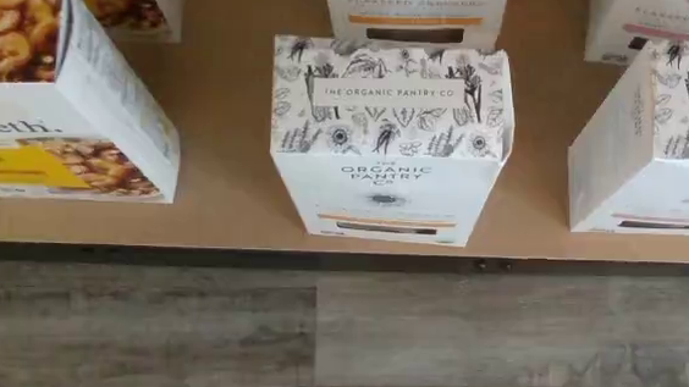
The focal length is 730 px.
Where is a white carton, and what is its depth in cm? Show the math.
Location: (392, 139)
Endpoints: (271, 133), (510, 151)
Size in the image = √((510 - 271)² + (151 - 133)²) = 240 px
True size ≈ 12.3 cm
Distance = focal length × true size / size in the image = 730 × 12.3 / 240 = 37.4 cm
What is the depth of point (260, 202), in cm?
55.8
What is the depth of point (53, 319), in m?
0.616
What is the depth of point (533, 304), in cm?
62.3
